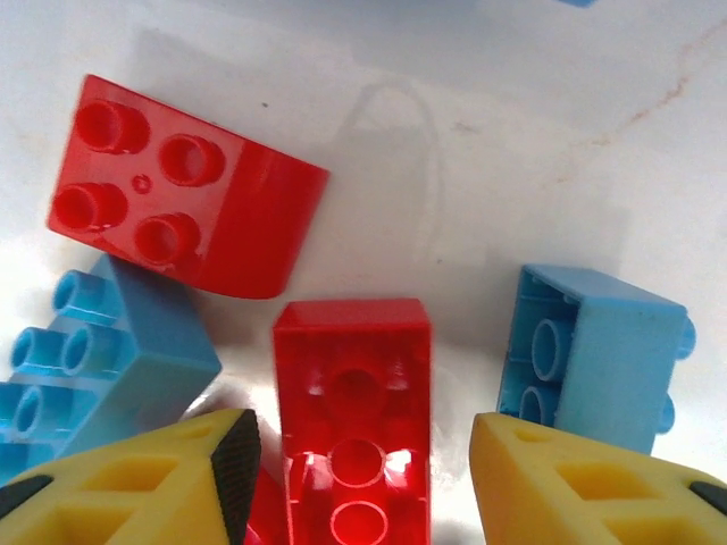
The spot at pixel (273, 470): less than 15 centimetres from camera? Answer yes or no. yes
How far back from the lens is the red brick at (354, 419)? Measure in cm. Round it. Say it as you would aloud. nine centimetres
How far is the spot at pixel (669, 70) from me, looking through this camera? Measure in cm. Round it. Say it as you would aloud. ten centimetres
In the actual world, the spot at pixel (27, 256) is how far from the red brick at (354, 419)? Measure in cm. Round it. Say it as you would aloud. nine centimetres
